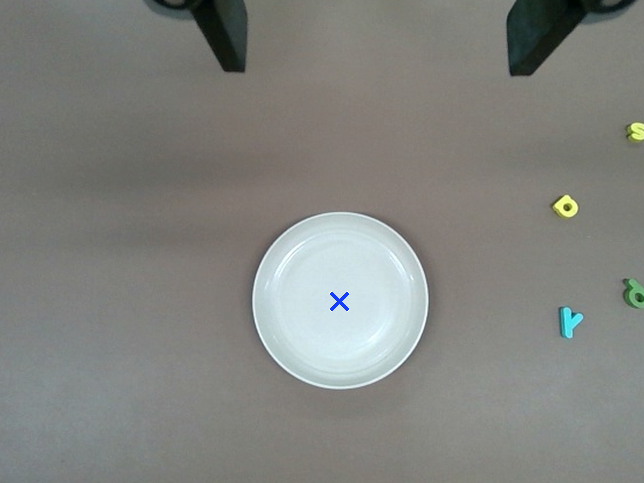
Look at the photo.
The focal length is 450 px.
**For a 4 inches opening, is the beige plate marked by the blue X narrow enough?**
no

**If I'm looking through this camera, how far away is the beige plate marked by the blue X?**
20.6 inches

